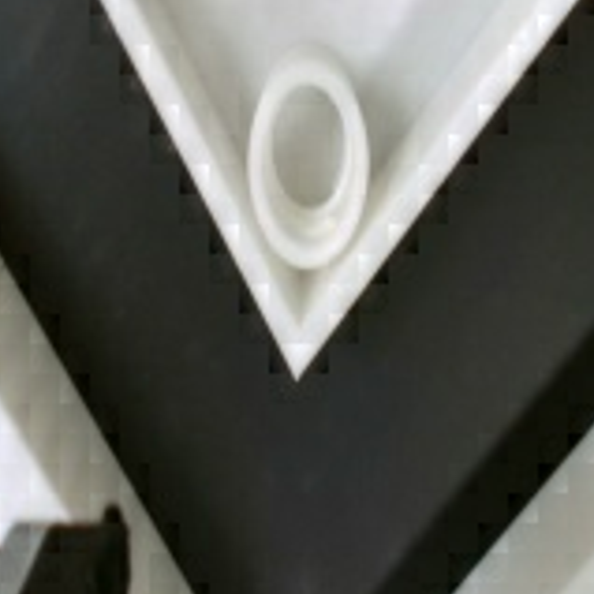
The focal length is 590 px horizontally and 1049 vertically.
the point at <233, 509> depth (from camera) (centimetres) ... 20.7
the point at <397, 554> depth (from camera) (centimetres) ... 21.1
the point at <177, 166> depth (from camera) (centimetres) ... 18.5
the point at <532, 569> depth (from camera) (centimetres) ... 19.4
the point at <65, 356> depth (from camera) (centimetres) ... 19.7
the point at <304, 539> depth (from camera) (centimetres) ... 21.0
